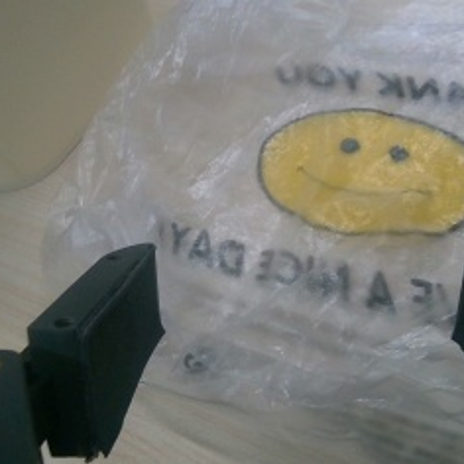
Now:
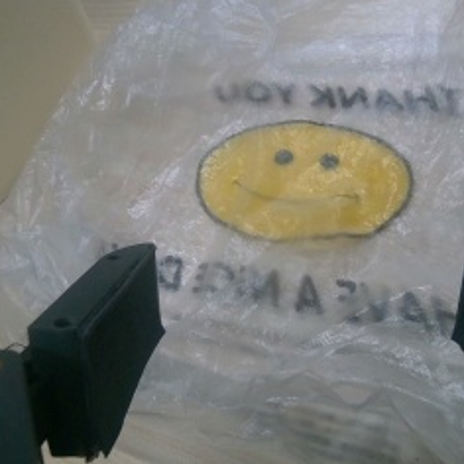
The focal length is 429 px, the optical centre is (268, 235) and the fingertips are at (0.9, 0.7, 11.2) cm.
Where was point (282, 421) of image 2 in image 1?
[351, 420]
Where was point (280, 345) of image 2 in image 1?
[357, 343]
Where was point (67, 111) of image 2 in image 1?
[134, 81]
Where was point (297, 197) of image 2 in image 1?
[366, 189]
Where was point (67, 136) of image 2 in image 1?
[135, 108]
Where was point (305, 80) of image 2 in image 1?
[375, 67]
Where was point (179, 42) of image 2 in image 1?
[253, 17]
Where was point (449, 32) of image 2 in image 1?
out of view
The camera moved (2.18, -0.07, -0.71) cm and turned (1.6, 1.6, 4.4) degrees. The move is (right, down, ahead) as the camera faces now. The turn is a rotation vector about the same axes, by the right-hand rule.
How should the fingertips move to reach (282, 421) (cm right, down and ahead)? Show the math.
Same point in image 1: (351, 420)
Lens distortion: small
Corrected for the turn = (351, 420) rotated by (-1.6, -1.6, -4.4) degrees = (354, 427)
Disparity in x = 354 - 282 = 72 px
Pixels from centre = 354 - 268 = 86 px
Depth = (focal length · move right - pixels from centre · move ahead) / disparity = (429 · 2.18 - 86 · (-0.71)) / 72 = (935.22 - (-61.06)) / 72 = 996.28 / 72 = 13.8 cm
Right of the camera = (x - centre x) · depth / focal length = (282 - 268) · 13.8 / 429 = 0.5 cm
Down from the camera = (y - centre y) · depth / focal length = (421 - 235) · 13.8 / 429 = 6.0 cm
From the fingertips = (right, down, depth) - fingertips = (0.5, 6.0, 13.8) - (0.9, 0.7, 11.2) = (-0.4, 5.3, 2.6) cm
Between the fingers? no
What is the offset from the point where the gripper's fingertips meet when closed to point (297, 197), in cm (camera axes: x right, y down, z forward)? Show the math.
Same point in image 1: (366, 189)
Lens distortion: small
Corrected for the turn = (366, 189) rotated by (-1.6, -1.6, -4.4) degrees = (350, 194)
Disparity in x = 350 - 297 = 53 px
Pixels from centre = 350 - 268 = 82 px
Depth = (focal length · move right - pixels from centre · move ahead) / disparity = (429 · 2.18 - 82 · (-0.71)) / 53 = (935.22 - (-58.22)) / 53 = 993.44 / 53 = 18.7 cm
Right of the camera = (x - centre x) · depth / focal length = (297 - 268) · 18.7 / 429 = 1.3 cm
Down from the camera = (y - centre y) · depth / focal length = (197 - 235) · 18.7 / 429 = -1.7 cm
From the fingertips = (right, down, depth) - fingertips = (1.3, -1.7, 18.7) - (0.9, 0.7, 11.2) = (0.4, -2.4, 7.5) cm
Between the fingers? no
